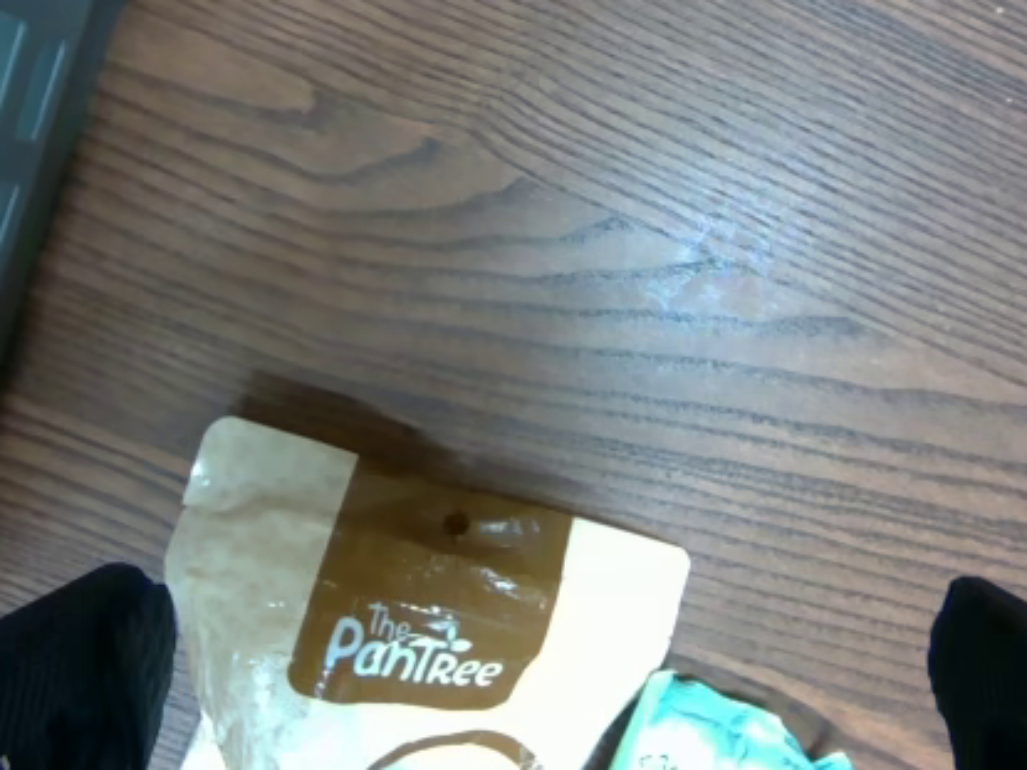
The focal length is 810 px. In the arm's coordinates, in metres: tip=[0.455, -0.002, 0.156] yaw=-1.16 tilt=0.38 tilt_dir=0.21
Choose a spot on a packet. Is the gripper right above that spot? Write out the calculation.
Packet: at (426, 622)
Going straight down, the gripper lands at: (498, 394)
Offset right in the image ≈ -0.021 m
Offset up in the image ≈ -0.061 m
Image right, in the arm's axes = (cos(yaw), sin(yaw)) = (cos(-1.16), sin(-1.16)) = (0.399, -0.917)
Image up, in the arm's axes = (-sin(yaw), cos(yaw)) = (0.917, 0.399)
Move = offset right × image right + offset up × image up = -0.021 × (0.399, -0.917) + (-0.061) × (0.917, 0.399) = (-0.064, -0.005) m
Goal = tip + move = (0.455, -0.002) + (-0.064, -0.005) = (0.391, -0.007) m
Length of the move = √((-0.064)² + (-0.005)²) = 0.064 m
Lined up (within 0.02 m)? 0.064 ≥ 0.02, so no
